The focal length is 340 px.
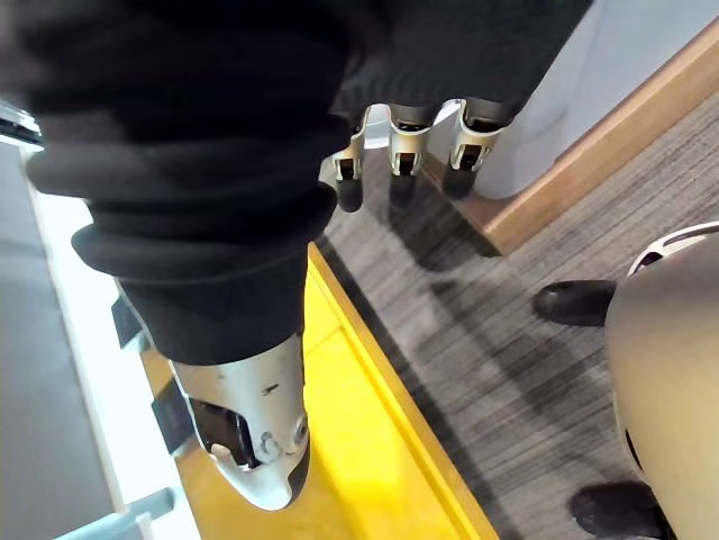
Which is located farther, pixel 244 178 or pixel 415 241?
pixel 415 241

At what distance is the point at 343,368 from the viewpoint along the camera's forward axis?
1.634 feet

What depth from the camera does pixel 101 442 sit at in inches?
32.66

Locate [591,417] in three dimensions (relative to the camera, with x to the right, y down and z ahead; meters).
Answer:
(0.366, 0.208, 0.519)

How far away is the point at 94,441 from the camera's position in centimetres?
82.8

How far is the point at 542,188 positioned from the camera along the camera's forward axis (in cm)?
42.8

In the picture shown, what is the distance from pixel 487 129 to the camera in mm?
113

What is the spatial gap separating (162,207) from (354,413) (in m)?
0.476

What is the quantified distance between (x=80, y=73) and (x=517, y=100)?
8.4 cm

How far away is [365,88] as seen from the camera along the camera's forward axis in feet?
0.205

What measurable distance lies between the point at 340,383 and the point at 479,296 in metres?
0.297

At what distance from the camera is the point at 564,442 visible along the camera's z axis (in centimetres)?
53.3

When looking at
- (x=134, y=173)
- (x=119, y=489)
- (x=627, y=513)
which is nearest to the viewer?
(x=134, y=173)

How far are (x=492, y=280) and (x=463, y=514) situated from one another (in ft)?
1.180

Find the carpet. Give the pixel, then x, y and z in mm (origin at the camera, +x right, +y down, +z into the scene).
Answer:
[494,339], at (251, 100, 594)

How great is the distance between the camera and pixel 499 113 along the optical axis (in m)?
0.101

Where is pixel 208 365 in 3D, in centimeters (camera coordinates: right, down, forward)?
(-2.4, 1.4, 5.8)

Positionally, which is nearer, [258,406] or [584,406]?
[258,406]
